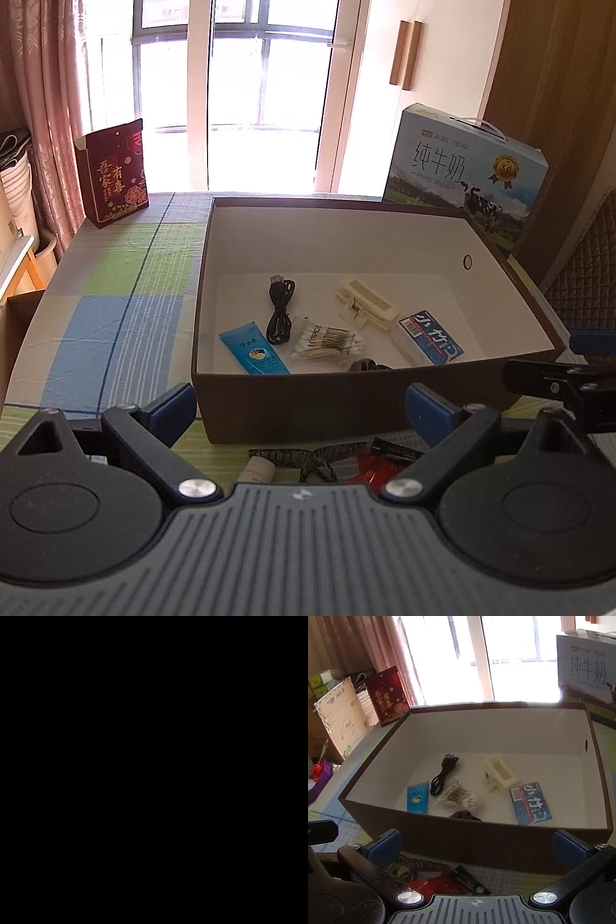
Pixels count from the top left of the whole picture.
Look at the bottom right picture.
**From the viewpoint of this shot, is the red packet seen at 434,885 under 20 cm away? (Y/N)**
N

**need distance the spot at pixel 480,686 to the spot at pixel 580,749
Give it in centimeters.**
144.0 cm

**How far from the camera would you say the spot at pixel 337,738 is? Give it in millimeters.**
1139 mm

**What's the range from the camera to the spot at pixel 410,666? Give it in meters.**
1.476 m

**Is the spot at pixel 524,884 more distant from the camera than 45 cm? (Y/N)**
N

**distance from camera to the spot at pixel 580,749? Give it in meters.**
0.393 m

